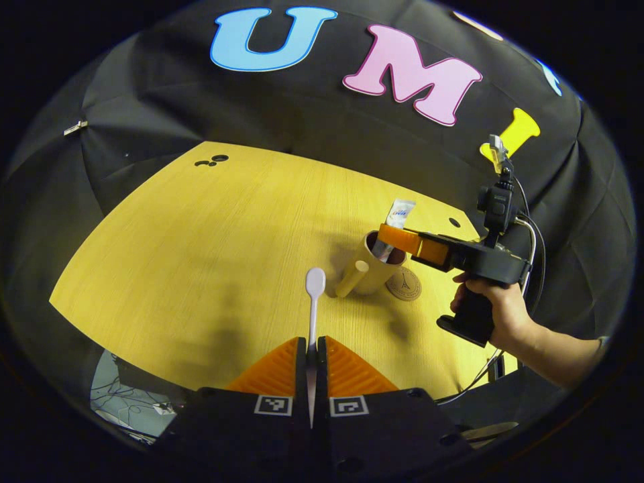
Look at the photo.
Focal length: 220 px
How far away does pixel (405, 350) sit from the point where this was shot (mm)? No need to be exact. Tell me briefly. -> The image puts pixel (405, 350) at a depth of 305 millimeters.
camera to pixel (224, 274) longer than camera to pixel (396, 93)? -> no
distance from camera to pixel (472, 181) (mm)? No need to be exact. Use a full sentence. -> As far as I can tell, pixel (472, 181) is 614 millimeters from the camera.
How far from the camera would you say pixel (235, 274) is (mm)? No need to be exact. Tell me briefly. -> The z-distance from the camera to pixel (235, 274) is 328 millimeters.
What is the true 3D distance from pixel (396, 93) to pixel (224, 274) (mm)? No need to be exact. Use a full sentence. -> The direct distance between pixel (396, 93) and pixel (224, 274) works out to 635 millimeters.
Depth estimate for pixel (161, 122), please. Answer in mm. No need to be exact. Tell me briefly. -> The camera depth at pixel (161, 122) is 448 millimeters.
